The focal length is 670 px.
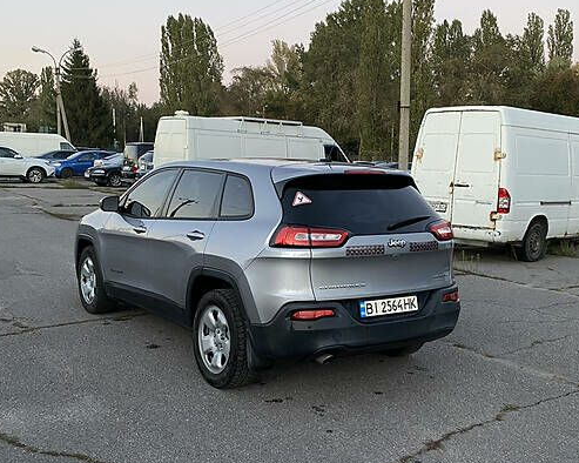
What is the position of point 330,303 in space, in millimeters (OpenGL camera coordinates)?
(264, -464, -4288)

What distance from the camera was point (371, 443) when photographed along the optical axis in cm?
394

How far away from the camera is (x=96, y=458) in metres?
3.65

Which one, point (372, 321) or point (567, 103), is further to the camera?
point (567, 103)

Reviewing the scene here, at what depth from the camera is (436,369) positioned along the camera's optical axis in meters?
5.34

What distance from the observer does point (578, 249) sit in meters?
13.3

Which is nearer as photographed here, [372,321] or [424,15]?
[372,321]

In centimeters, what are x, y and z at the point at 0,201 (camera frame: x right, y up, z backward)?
(-921, 95, -2129)

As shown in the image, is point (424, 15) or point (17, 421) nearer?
point (17, 421)

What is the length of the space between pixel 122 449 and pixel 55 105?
72.1m

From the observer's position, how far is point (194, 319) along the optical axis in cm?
507

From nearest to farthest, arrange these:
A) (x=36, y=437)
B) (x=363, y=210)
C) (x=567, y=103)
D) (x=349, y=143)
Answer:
(x=36, y=437), (x=363, y=210), (x=567, y=103), (x=349, y=143)

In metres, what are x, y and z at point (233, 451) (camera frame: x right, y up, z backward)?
(-0.32, -1.25, -3.78)

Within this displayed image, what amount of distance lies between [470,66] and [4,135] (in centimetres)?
2889

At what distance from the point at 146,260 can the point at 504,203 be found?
6785 mm

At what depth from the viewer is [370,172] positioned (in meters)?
4.83

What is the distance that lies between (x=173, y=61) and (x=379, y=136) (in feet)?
89.0

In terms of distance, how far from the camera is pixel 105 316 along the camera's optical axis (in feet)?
22.3

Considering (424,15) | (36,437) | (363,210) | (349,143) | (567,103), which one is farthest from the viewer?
(349,143)

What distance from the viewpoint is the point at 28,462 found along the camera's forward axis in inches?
142

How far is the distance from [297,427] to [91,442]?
1.23 m

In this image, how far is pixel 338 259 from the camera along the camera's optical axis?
4.32 meters

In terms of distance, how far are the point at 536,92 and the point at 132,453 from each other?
46.7 metres
